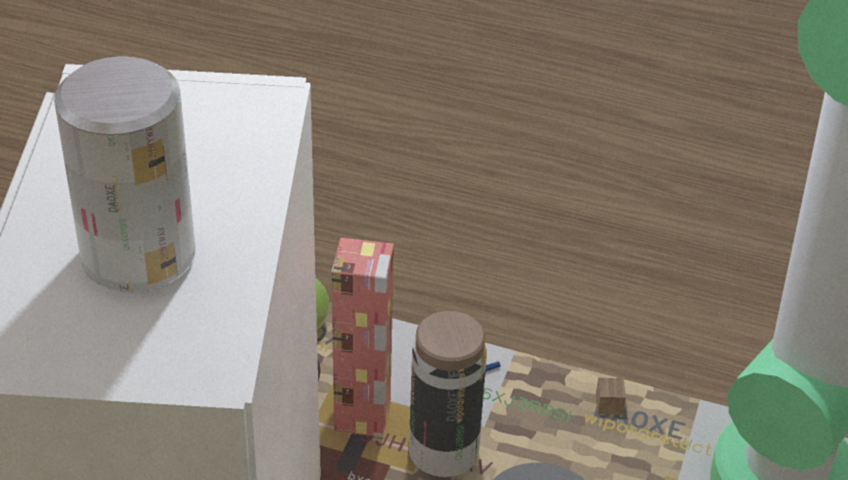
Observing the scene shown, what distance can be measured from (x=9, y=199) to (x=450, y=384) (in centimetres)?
41.0

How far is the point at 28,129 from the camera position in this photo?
259.4cm

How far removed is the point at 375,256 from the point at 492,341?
3.463ft

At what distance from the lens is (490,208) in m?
2.480

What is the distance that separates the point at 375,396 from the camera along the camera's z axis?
130.3cm

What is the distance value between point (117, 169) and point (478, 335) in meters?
0.475

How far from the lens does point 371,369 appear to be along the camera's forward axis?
50.43 inches

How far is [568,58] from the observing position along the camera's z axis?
2.787m

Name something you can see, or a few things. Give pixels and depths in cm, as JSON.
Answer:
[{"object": "box", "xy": [362, 335], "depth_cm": 125.5}, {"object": "cube", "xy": [610, 396], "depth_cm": 135.0}]

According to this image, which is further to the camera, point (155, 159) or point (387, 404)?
point (387, 404)

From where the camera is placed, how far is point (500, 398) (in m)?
1.375

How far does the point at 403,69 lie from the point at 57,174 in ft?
5.986

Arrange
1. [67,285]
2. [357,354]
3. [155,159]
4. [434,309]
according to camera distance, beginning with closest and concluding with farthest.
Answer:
[155,159] < [67,285] < [357,354] < [434,309]

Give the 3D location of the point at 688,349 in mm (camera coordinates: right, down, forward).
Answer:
(386, 160, 2263)

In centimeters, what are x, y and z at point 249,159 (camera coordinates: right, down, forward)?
(-10.9, -5.0, 96.8)

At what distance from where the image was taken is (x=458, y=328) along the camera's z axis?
123.2cm

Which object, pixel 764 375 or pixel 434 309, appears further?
pixel 434 309

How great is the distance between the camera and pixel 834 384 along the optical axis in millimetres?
1174
